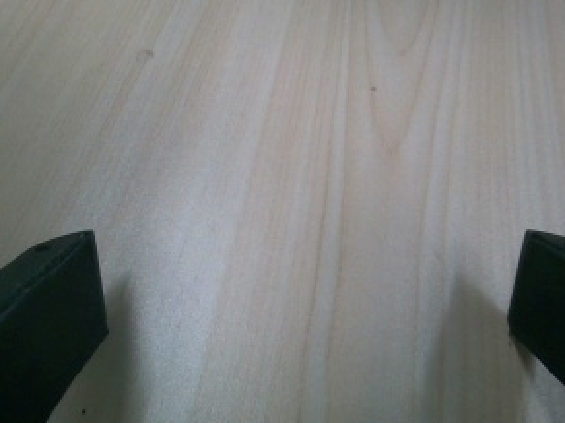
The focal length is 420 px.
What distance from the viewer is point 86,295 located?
0.243 feet

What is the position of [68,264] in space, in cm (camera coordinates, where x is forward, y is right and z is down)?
(6.9, -3.6, 0.9)

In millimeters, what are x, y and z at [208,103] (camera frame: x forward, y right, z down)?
(126, -22, -32)

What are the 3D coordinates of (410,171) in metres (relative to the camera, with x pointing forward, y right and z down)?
(0.118, 0.035, -0.011)

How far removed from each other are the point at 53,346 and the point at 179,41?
0.106 meters

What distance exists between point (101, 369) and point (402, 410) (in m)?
0.066

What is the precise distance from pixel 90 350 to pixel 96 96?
81 millimetres

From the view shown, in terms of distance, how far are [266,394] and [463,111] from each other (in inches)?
3.87

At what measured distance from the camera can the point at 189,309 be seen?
9.7 cm

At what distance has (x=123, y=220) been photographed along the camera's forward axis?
0.351 ft

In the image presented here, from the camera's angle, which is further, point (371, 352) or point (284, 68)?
point (284, 68)

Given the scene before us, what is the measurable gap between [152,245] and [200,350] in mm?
29

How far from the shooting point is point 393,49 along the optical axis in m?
0.140

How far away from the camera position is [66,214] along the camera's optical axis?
10.7 cm

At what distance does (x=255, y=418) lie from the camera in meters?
0.087

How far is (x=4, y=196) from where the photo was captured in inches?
4.26

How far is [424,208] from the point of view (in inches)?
4.44

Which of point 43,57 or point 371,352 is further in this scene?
point 43,57

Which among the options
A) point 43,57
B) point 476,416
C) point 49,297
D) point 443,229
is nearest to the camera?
point 49,297

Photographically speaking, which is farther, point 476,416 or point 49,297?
point 476,416

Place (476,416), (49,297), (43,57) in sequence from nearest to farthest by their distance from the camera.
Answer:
(49,297)
(476,416)
(43,57)

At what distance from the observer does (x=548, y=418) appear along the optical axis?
90 mm

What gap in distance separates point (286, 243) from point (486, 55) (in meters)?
0.095
